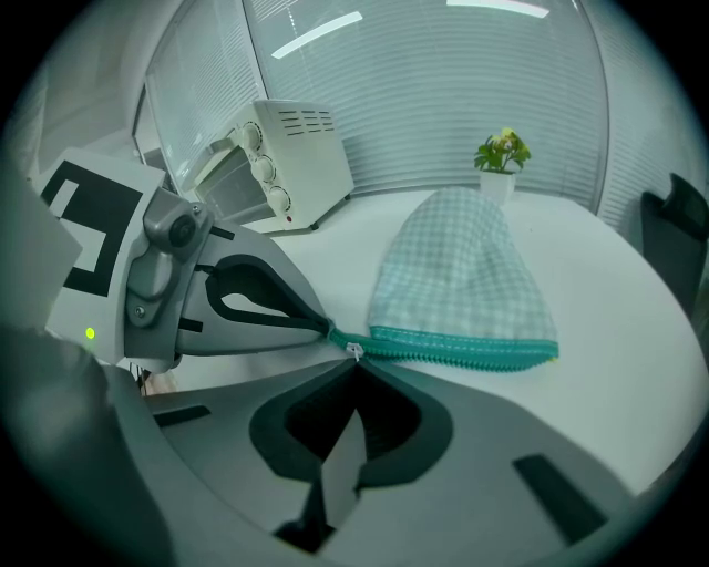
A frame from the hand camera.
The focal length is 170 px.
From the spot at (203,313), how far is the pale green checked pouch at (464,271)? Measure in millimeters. Roughly 195 mm in a straight line.
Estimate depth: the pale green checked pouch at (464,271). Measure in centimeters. It's about 13 cm away.
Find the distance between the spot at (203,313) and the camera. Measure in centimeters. Estimated at 7 cm.
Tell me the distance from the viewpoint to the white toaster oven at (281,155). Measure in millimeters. I'd estimate 231 mm.
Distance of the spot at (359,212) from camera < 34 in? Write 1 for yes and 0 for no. 1
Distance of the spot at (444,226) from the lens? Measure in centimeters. 15 cm.
